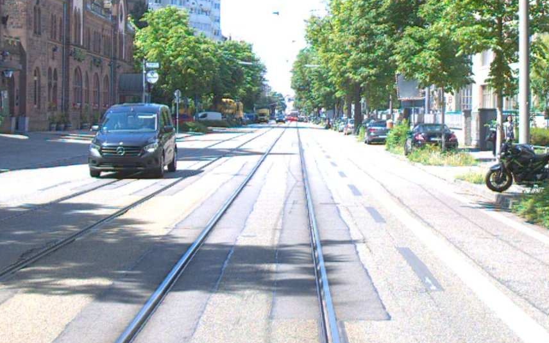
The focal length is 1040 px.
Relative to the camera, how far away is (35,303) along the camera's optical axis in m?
8.64

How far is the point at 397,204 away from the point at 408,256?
767 centimetres

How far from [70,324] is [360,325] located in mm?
2154

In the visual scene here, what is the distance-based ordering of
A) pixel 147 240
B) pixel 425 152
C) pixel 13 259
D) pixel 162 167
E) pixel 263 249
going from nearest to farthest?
pixel 13 259 < pixel 263 249 < pixel 147 240 < pixel 162 167 < pixel 425 152

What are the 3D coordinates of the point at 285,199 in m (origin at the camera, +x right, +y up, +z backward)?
(0.22, -0.51, -19.90)

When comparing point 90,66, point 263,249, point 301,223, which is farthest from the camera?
point 90,66

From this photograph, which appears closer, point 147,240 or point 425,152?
point 147,240

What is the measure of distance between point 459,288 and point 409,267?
124 cm

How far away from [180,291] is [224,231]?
16.0ft

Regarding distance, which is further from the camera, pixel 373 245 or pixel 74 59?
pixel 74 59

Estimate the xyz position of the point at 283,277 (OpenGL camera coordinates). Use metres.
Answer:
(0.09, -0.98, -10.17)

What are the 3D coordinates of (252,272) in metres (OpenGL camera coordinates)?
(-0.21, -0.96, -10.39)

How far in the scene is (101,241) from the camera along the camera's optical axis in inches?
512

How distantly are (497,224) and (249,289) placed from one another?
7732 millimetres

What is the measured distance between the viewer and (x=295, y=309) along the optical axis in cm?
857

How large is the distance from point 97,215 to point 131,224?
156 centimetres

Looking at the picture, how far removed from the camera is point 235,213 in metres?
17.0

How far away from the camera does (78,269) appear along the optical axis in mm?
10487

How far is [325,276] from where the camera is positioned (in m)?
10.7

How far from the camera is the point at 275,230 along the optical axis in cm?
1438

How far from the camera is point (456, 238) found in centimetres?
1383

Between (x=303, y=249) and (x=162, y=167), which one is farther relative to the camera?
(x=162, y=167)

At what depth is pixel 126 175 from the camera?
2757 cm
